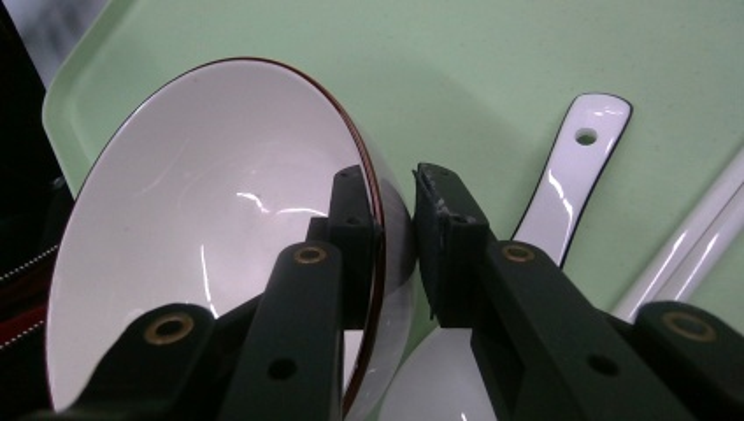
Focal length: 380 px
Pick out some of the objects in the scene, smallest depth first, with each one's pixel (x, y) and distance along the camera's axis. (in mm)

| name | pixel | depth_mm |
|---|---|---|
| white chopstick | [715, 241] | 100 |
| white chopstick | [685, 248] | 102 |
| white spoon | [441, 379] | 121 |

